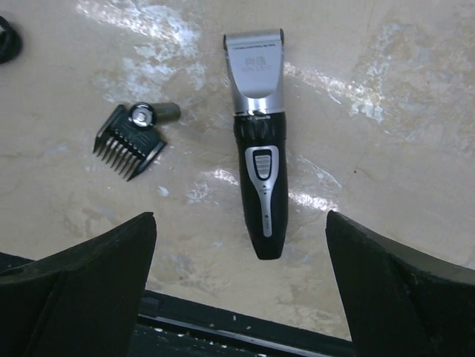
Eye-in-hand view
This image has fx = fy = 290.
Operator: Would the NumPy slice img[:, img.shape[1] // 2:] include the black guide comb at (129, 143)?
Robot: no
Operator: Sliding the black guide comb straight sideways in the image until it meets the slim black hair clipper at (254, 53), which direction would it travel: right or left?
Robot: right
Operator: If a horizontal line sweeps up the photo from its bottom edge, which would it touch first, the black guide comb or the slim black hair clipper?
Robot: the black guide comb
Operator: Suppose the image is a map with north at the bottom. Is the slim black hair clipper north of the black guide comb?
Robot: no
